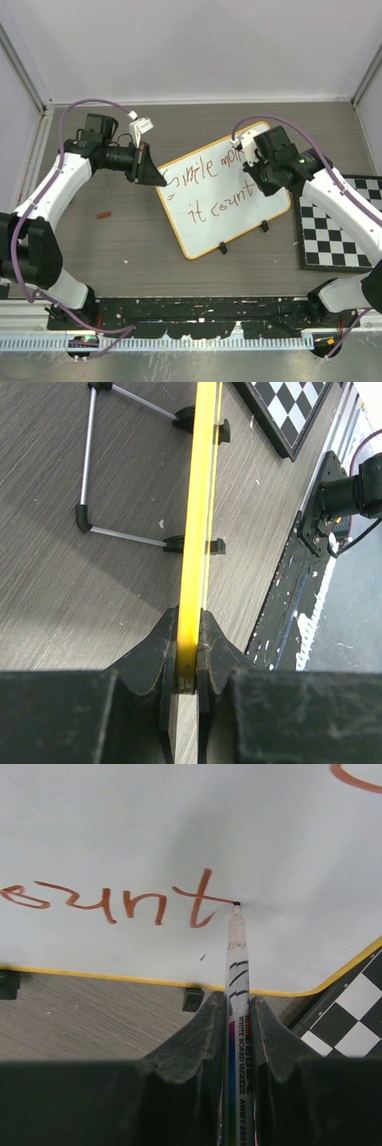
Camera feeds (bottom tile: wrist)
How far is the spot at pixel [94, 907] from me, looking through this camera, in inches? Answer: approx. 7.5 inches
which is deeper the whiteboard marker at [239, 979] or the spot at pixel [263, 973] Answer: the spot at pixel [263, 973]
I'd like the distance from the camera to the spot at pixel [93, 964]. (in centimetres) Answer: approx. 26.2 centimetres
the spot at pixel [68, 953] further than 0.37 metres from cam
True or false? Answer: false
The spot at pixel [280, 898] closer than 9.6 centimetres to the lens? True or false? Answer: false
